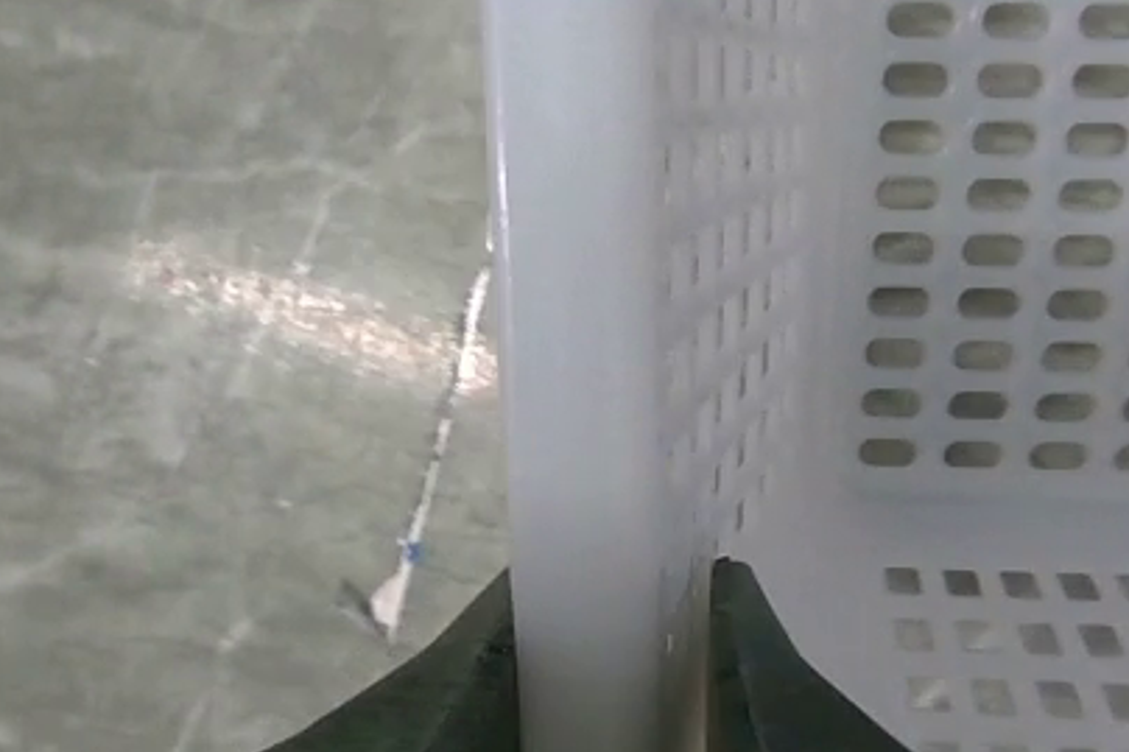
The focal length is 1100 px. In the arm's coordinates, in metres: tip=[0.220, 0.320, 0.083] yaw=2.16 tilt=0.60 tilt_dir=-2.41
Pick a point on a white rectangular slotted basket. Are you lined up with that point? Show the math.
White rectangular slotted basket: pixel (1018, 177)
Spot straight below the gripper: (624, 586)
Error right in the picture ~ 0.060 m
Error up in the picture ~ 0.052 m
Picture right, in the arm's axes = (cos(yaw), sin(yaw)) = (cos(2.16), sin(2.16)) = (-0.556, 0.831)
Picture up, in the arm's axes = (-sin(yaw), cos(yaw)) = (-0.831, -0.556)
Move = error right * picture right + error up * picture up = 0.060 * (-0.556, 0.831) + 0.052 * (-0.831, -0.556) = (-0.077, 0.021) m
Target = tip + move = (0.220, 0.320) + (-0.077, 0.021) = (0.143, 0.341) m
Length of the move = sqrt((-0.077)**2 + 0.021**2) = 0.080 m
Lined up (within 0.02 m)? 0.080 >= 0.02, so no
